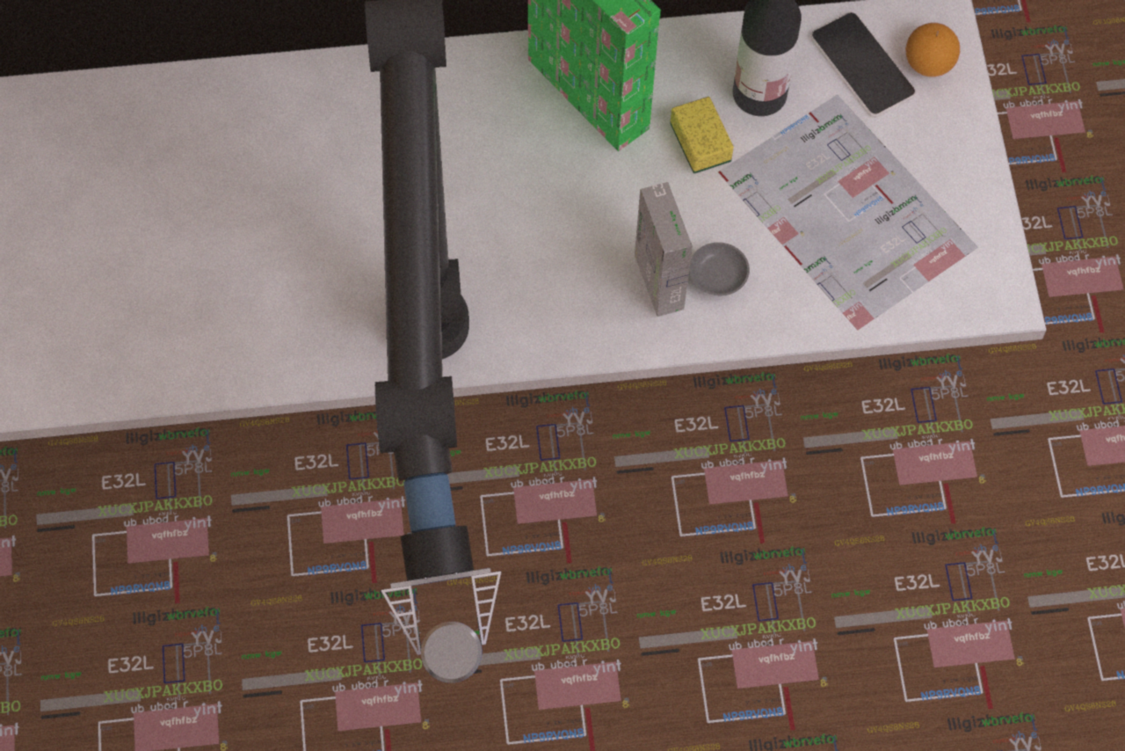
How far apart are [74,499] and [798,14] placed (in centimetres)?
137.9

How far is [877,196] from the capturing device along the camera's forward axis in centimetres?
318.4

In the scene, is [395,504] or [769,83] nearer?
[769,83]

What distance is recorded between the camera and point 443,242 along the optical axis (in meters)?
2.916

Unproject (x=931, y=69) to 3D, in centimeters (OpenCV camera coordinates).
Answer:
(50.3, -41.7, 322.5)

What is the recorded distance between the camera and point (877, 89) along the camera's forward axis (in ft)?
10.656

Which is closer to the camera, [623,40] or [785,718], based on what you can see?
[623,40]

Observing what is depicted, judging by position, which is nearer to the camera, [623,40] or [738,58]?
[623,40]

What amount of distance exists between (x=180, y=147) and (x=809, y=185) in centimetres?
85.4

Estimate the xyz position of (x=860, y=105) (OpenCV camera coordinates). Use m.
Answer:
(0.409, -0.370, 3.246)

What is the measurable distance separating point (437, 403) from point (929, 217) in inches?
34.57

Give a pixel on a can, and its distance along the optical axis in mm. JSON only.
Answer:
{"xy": [451, 652], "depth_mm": 2558}

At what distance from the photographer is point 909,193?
318.7 centimetres

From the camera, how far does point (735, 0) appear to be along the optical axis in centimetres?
371.1

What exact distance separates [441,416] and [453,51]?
0.829 meters

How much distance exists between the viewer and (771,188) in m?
3.187

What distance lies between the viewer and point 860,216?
3170mm

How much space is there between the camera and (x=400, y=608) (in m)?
3.584

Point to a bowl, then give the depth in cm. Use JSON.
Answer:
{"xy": [719, 268], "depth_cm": 312.9}
